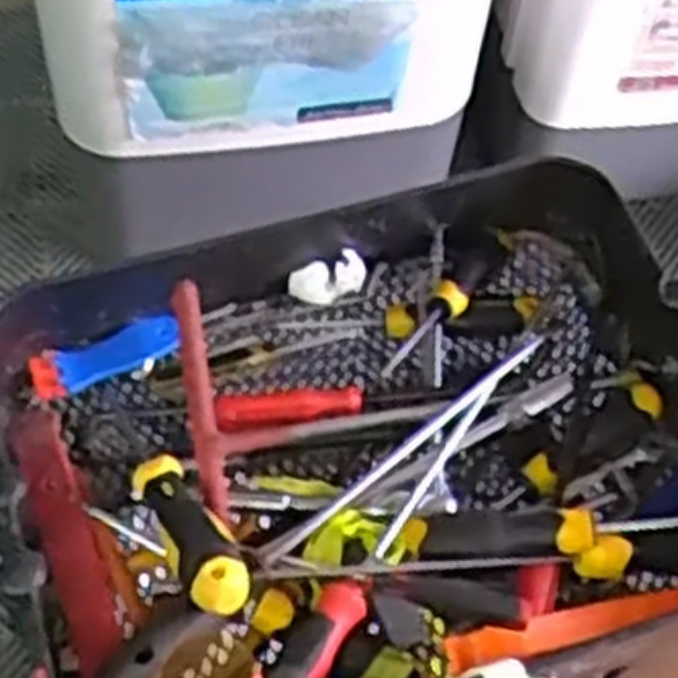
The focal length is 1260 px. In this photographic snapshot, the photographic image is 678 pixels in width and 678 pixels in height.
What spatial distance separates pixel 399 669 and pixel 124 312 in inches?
10.91

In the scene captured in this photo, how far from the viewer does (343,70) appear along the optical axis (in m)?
1.340

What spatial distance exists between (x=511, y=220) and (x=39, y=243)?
100.5cm

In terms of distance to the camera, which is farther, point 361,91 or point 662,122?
point 662,122

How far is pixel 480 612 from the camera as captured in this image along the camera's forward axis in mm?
696

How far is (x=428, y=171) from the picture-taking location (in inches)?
61.67

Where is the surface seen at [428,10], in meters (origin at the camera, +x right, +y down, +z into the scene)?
(0.093, -0.339, 1.280)

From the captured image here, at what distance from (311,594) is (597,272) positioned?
31.5 centimetres

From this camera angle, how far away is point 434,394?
0.792 meters

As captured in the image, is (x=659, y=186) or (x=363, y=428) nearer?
(x=363, y=428)

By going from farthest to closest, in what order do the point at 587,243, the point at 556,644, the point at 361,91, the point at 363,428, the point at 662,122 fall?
the point at 662,122, the point at 361,91, the point at 587,243, the point at 363,428, the point at 556,644

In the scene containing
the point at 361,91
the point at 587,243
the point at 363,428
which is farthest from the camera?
the point at 361,91

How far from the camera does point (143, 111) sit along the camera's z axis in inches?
52.61

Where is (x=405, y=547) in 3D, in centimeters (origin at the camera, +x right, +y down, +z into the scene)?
(3.7, 11.7, 72.9)

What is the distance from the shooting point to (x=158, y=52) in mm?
1262

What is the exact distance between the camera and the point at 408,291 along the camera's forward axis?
34.42 inches

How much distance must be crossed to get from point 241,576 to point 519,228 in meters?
0.335

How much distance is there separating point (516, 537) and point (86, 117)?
2.687 feet

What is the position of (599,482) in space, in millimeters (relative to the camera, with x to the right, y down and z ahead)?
(165, 90, 818)

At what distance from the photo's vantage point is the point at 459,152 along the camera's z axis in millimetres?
1574

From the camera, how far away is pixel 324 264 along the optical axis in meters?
0.825

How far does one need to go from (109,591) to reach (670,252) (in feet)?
3.907

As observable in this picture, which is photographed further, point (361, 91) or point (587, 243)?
point (361, 91)
